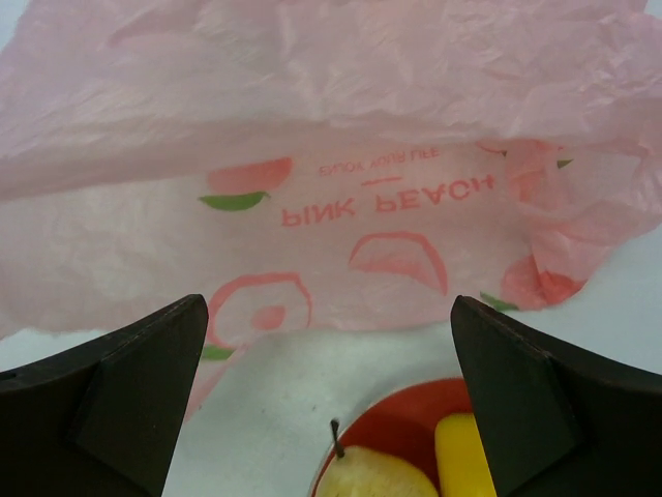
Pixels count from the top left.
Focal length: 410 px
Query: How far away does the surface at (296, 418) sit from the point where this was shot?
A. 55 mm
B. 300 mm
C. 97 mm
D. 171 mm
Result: B. 300 mm
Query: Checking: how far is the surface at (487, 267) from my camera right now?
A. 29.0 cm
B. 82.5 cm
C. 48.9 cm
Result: A. 29.0 cm
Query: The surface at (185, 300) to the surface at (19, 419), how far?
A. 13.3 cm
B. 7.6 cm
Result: B. 7.6 cm
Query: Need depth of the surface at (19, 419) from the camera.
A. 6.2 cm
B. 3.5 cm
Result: A. 6.2 cm
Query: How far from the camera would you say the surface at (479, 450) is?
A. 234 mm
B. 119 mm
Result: A. 234 mm
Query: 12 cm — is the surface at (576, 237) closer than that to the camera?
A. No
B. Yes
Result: A. No
